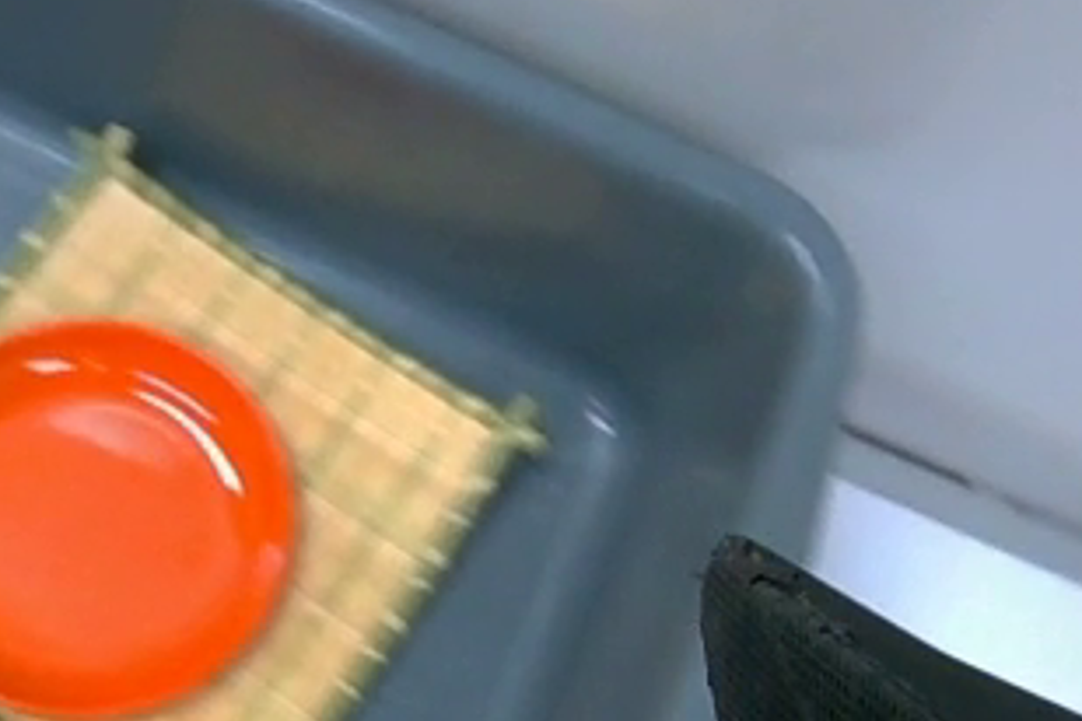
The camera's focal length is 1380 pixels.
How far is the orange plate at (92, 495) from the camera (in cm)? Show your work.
Physical span ≈ 15.2 cm
Edges: (43, 326), (144, 708)
Apparent span = √((144 − 43)² + (708 − 326)²) = 395 px
Depth = focal length × physical span / apparent span = 1380 × 15.2 / 395 = 53.1 cm
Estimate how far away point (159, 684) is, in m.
0.497
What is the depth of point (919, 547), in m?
0.566
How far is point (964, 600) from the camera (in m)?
0.560
